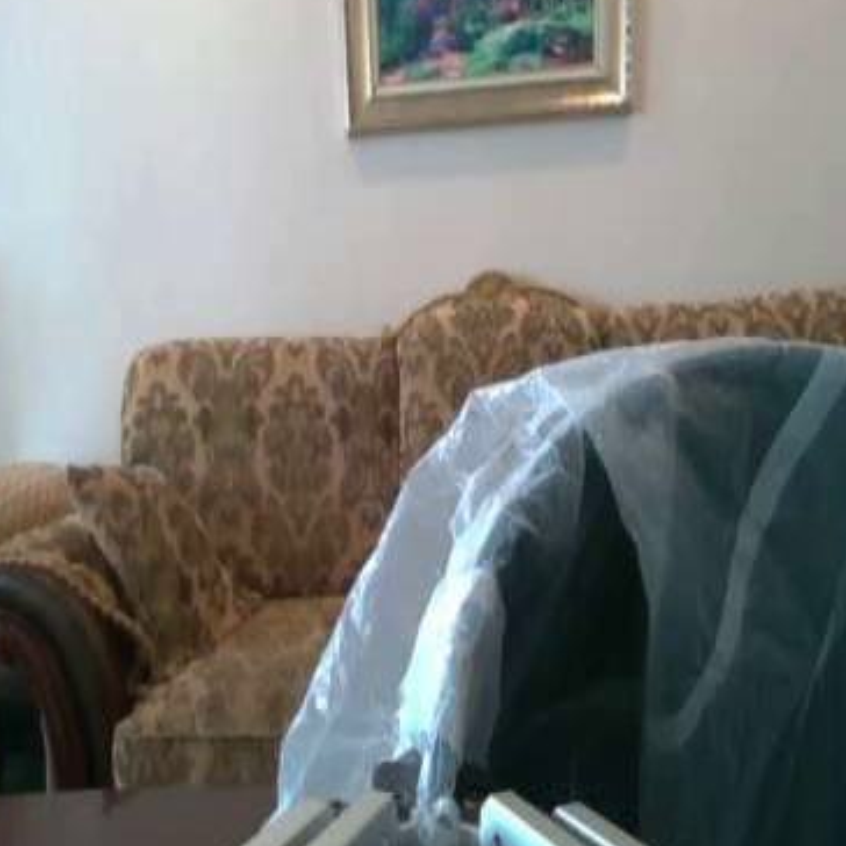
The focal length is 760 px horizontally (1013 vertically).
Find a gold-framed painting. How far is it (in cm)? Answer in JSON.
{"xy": [452, 45], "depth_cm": 212.8}
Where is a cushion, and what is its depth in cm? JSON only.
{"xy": [270, 431], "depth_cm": 199.0}
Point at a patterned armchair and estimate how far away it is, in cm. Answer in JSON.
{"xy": [145, 628], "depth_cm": 155.8}
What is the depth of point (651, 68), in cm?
212.0
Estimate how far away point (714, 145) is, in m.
2.135
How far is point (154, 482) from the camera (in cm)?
170.4
